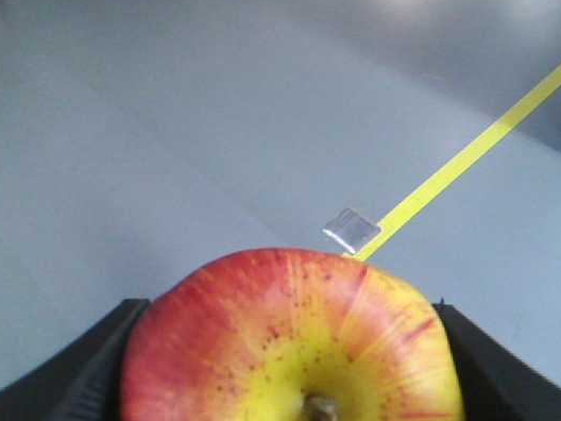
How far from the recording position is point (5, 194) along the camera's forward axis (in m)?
1.597

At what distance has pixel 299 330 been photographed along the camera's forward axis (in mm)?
100

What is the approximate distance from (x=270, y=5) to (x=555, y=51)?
3.579 feet

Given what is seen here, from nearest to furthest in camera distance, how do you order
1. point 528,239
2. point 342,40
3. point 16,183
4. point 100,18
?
point 528,239
point 16,183
point 342,40
point 100,18

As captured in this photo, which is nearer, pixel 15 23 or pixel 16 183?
pixel 16 183

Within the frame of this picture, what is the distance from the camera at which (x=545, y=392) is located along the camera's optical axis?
0.085 meters

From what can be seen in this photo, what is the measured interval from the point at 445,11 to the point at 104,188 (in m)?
1.425

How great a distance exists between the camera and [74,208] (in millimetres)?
1529

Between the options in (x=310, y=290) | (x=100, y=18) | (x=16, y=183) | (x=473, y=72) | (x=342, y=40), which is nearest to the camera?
(x=310, y=290)

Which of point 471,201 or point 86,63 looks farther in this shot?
point 86,63

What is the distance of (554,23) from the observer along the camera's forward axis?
74.81 inches

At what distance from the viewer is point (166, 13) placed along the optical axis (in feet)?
7.247

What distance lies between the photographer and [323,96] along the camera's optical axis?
1758mm

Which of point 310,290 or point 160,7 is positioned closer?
point 310,290

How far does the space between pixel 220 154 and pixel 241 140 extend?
84 mm

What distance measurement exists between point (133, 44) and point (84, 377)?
217.4 centimetres

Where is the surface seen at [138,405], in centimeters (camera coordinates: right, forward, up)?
(-2.5, 9.4, -3.4)

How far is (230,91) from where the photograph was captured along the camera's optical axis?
5.974ft

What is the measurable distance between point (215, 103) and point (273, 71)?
251mm

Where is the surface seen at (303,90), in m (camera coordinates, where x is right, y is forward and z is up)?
(0.078, 1.788, 0.408)

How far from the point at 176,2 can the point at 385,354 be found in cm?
239.2

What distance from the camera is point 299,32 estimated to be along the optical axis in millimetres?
2023

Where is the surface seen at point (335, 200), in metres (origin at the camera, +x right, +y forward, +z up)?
(0.153, 1.462, 0.028)
